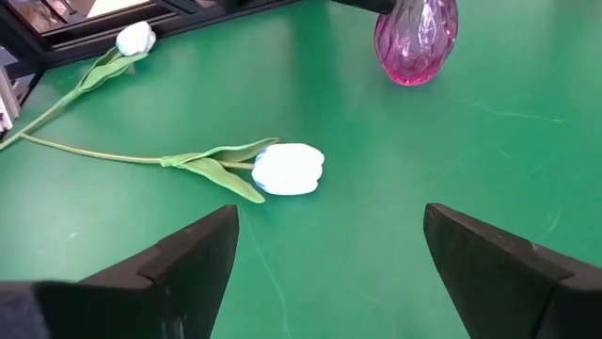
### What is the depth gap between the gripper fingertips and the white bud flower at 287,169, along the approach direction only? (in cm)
10.1 cm

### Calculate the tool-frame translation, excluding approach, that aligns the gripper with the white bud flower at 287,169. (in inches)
0.8 in to the left; 0.8 in down

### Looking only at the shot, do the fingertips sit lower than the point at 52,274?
no

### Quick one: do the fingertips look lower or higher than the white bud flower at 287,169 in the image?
lower

